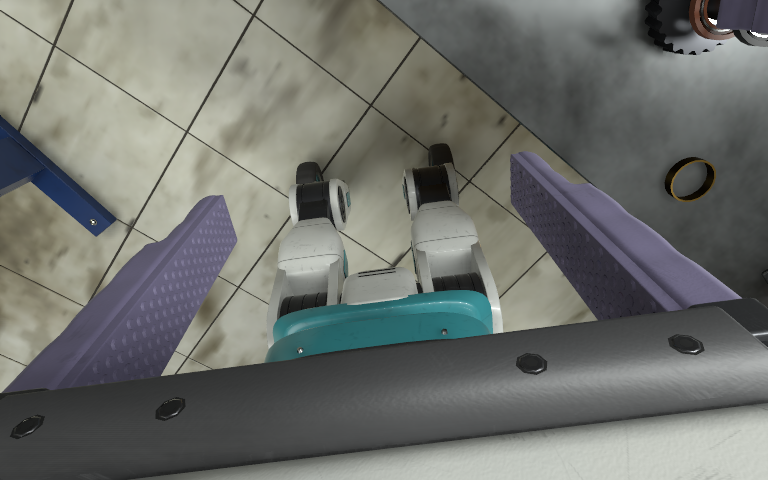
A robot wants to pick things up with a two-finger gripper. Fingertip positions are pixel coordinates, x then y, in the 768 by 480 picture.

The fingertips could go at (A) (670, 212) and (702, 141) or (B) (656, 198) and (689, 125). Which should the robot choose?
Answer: A

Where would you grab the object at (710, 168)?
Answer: [[666, 205], [709, 150]]

